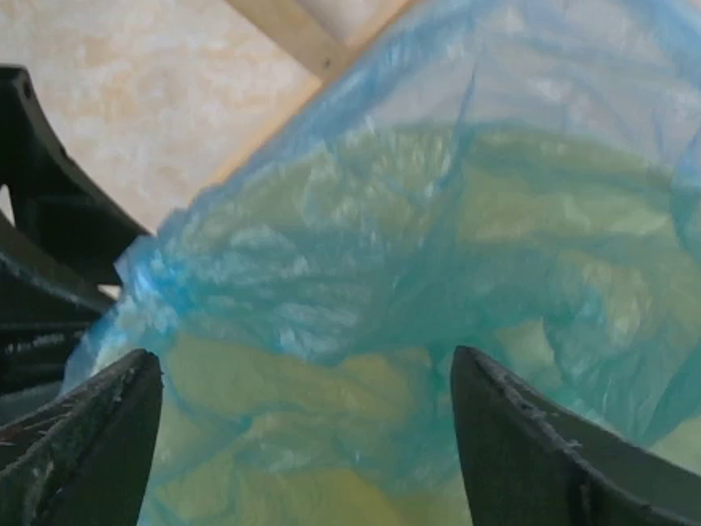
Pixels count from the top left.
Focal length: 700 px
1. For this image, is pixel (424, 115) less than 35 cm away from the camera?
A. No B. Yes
B.
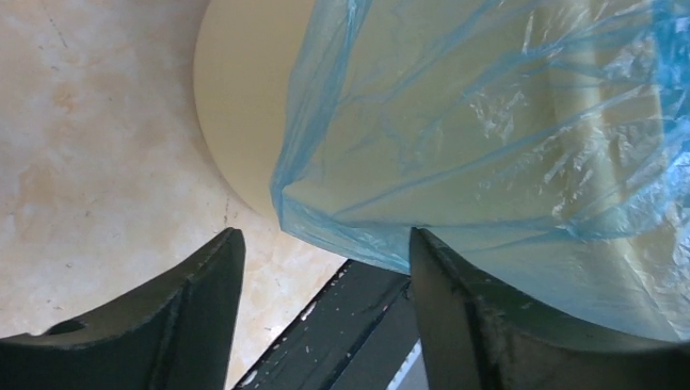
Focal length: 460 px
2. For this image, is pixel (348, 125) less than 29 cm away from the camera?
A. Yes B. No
A.
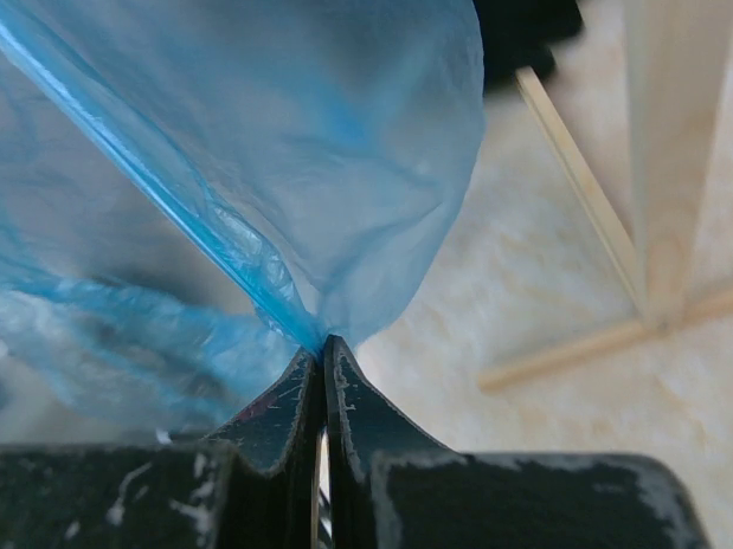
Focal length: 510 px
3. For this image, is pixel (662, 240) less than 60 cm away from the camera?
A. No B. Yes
B.
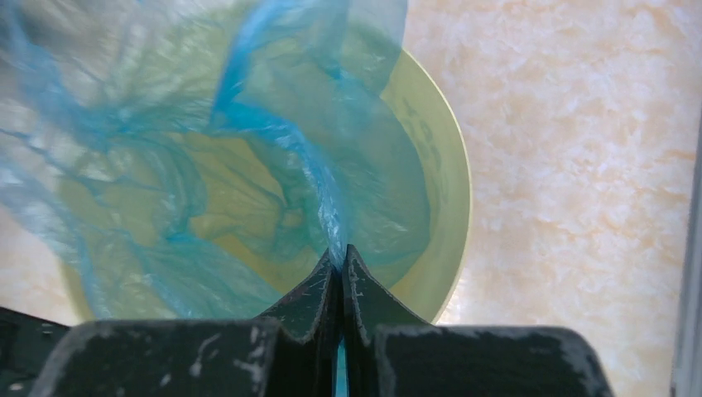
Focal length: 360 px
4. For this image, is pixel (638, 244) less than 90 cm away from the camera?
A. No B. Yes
B.
